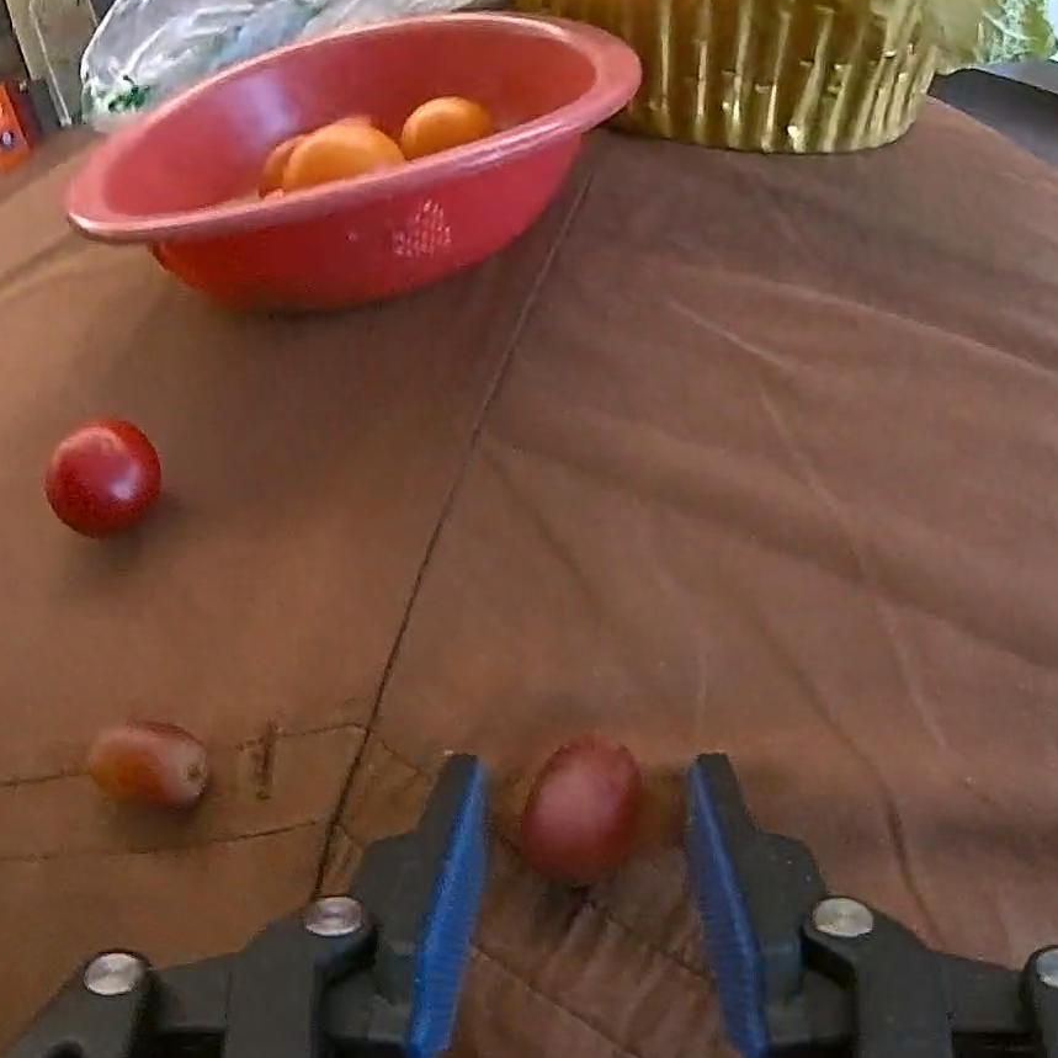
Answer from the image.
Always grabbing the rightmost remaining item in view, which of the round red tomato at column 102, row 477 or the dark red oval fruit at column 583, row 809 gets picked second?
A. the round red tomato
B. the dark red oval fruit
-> A
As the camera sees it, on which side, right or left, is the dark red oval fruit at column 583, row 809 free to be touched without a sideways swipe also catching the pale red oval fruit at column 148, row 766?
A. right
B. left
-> A
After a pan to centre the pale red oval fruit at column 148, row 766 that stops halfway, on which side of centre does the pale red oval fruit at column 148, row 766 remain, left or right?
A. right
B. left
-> B
